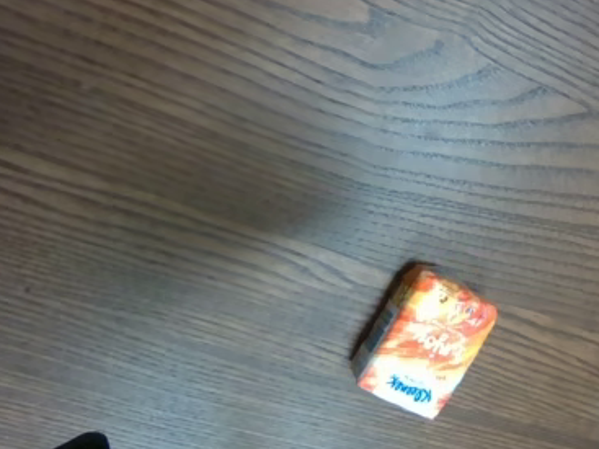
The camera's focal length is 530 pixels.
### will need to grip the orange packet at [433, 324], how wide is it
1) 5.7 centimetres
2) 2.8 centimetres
1

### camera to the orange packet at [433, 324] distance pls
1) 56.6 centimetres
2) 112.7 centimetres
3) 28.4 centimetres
3

